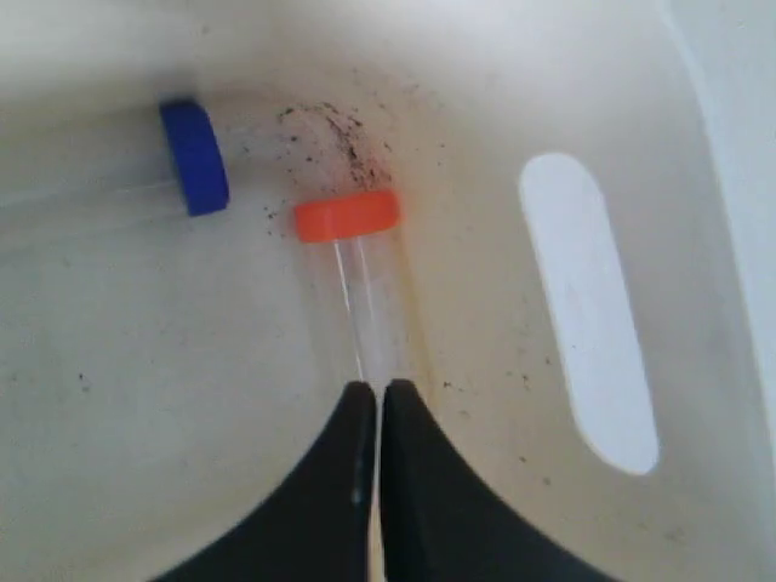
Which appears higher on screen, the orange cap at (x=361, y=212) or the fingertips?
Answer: the orange cap at (x=361, y=212)
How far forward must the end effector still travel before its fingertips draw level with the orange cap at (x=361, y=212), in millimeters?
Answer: 98 millimeters
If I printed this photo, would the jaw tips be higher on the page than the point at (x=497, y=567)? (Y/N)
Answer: Y
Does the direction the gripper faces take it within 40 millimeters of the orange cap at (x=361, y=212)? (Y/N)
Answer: Y
